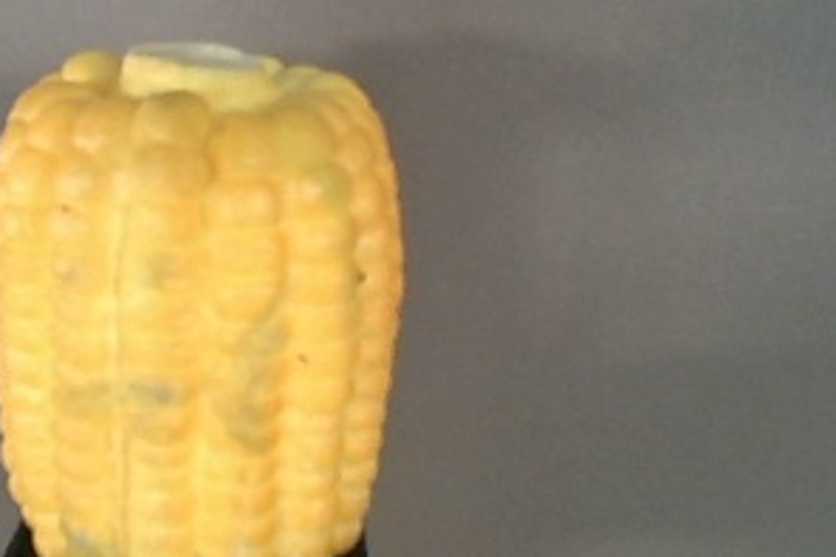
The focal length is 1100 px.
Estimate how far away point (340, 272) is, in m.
0.118
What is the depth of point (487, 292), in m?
0.199
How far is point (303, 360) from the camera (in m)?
0.120
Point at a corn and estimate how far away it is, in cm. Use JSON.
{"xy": [193, 244], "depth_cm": 11.4}
